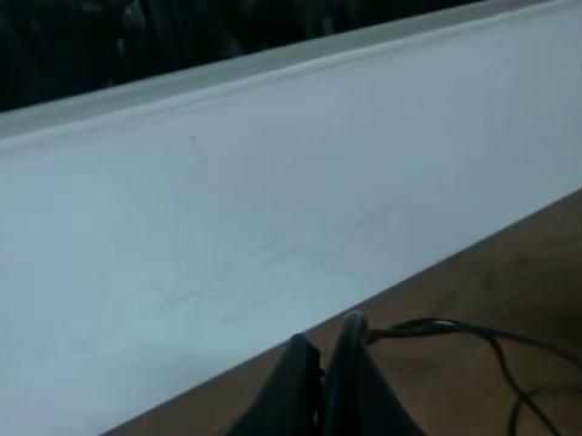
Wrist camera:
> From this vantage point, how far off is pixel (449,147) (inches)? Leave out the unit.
21.7
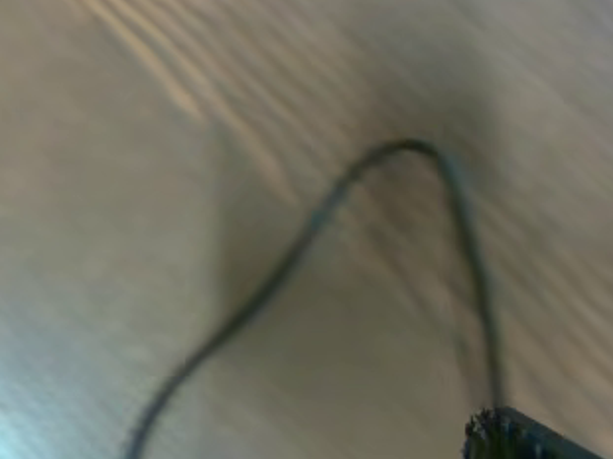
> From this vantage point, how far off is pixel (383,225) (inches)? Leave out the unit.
12.4
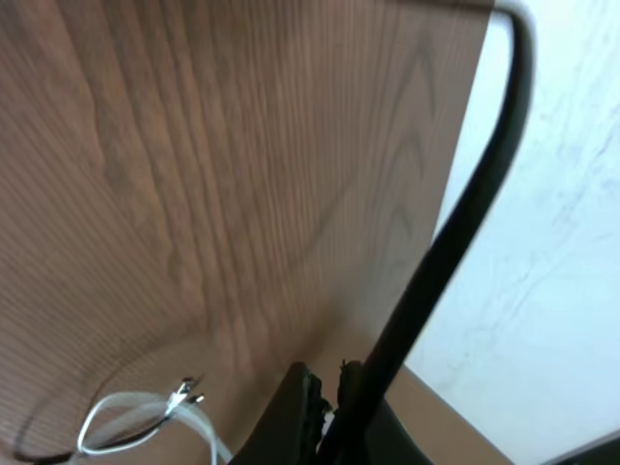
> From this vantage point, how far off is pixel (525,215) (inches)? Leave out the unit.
18.6
